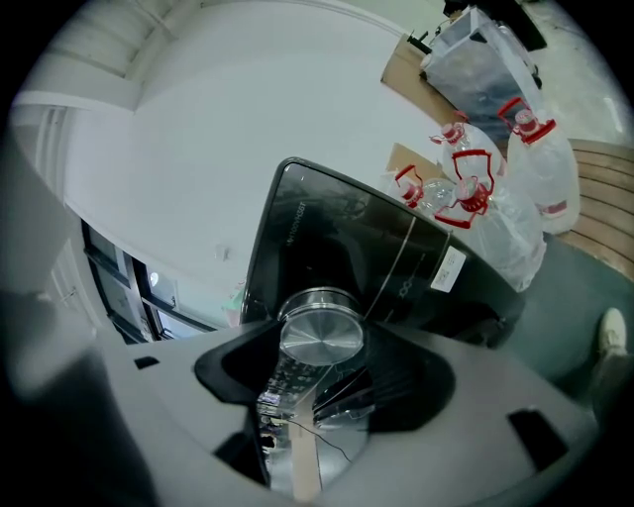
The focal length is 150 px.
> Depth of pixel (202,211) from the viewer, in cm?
74.6
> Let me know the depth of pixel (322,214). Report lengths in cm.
8.5
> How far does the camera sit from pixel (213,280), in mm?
937
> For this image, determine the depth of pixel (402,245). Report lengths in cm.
9.2
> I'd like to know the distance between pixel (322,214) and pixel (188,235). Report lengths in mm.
1123
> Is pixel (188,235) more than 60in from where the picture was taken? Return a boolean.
False
